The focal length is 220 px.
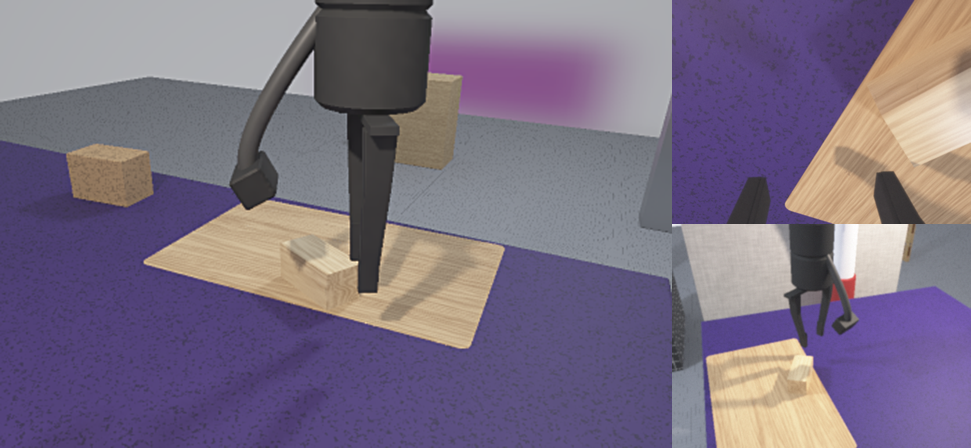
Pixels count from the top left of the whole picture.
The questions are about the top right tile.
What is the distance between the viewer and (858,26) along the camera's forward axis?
106 millimetres

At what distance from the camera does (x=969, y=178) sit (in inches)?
6.24

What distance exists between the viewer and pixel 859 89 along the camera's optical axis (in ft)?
0.401

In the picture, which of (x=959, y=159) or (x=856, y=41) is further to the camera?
(x=959, y=159)

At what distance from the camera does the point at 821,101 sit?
0.126 meters

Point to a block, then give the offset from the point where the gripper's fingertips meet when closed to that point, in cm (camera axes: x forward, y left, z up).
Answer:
(929, 98), offset (-0.3, -4.3, 3.6)

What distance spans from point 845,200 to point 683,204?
0.127 meters

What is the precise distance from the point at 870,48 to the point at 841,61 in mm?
16

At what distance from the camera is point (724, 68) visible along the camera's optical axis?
0.116m

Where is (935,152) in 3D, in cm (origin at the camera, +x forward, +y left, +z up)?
(10.1, -5.3, -1.9)

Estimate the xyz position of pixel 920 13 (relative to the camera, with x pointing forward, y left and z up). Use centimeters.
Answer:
(10.3, -4.7, 4.7)

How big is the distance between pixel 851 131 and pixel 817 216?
87 mm

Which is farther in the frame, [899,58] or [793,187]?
[793,187]

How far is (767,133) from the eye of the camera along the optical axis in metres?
0.137

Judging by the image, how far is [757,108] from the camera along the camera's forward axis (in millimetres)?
128

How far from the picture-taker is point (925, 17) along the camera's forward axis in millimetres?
104

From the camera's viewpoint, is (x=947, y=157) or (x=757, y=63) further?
(x=947, y=157)

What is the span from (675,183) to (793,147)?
94 mm
